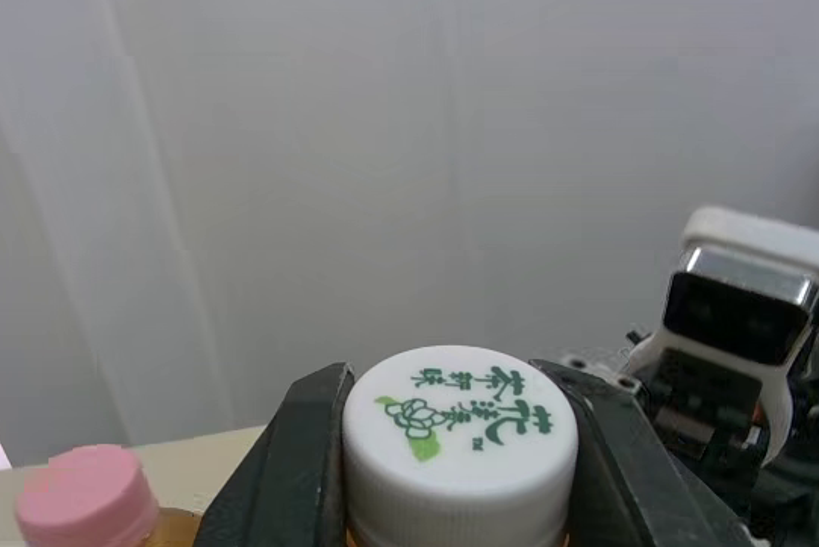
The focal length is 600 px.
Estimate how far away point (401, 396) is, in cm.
8.2
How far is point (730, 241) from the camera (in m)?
0.178
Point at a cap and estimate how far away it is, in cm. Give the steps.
Position in the image: (459, 435)
Opposite edges: (345, 470), (572, 470)
Size in the image = 572 - 345 = 227 px
True size ≈ 2.8 cm
Distance from the camera = focal length * true size / size in the image = 600 * 2.8 / 227 = 7.4 cm
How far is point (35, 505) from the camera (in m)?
0.134
